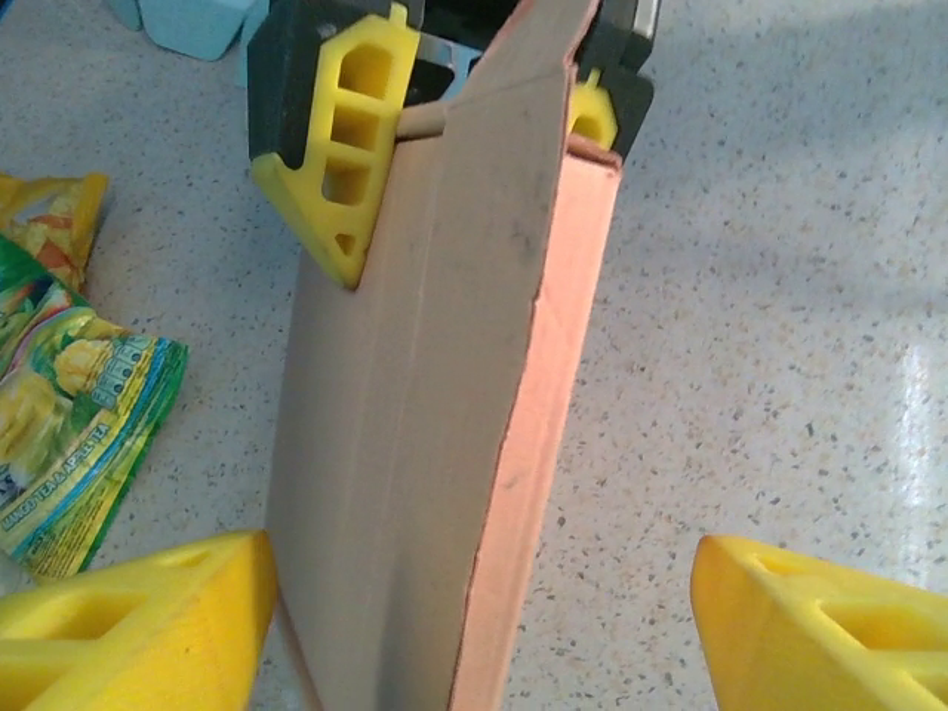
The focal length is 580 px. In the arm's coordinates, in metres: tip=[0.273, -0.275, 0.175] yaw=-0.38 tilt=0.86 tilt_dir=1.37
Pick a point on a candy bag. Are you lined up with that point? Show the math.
Candy bag: pixel (86, 385)
Spot straight below the gripper: (481, 566)
Error right in the picture ≈ -0.220 m
Error up in the picture ≈ 0.082 m
Picture right, in the arm's axes = (cos(yaw), sin(yaw)) = (cos(-0.38), sin(-0.38)) = (0.929, -0.371)
Picture up, in the arm's axes = (-sin(yaw), cos(yaw)) = (0.371, 0.929)
Move = error right × picture right + error up × picture up = -0.220 × (0.929, -0.371) + 0.082 × (0.371, 0.929) = (-0.174, 0.158) m
Target = tip + move = (0.273, -0.275) + (-0.174, 0.158) = (0.099, -0.117) m
Distance to move = √((-0.174)² + 0.158²) = 0.235 m
Lined up (within 0.02 m)? 0.235 ≥ 0.02, so no
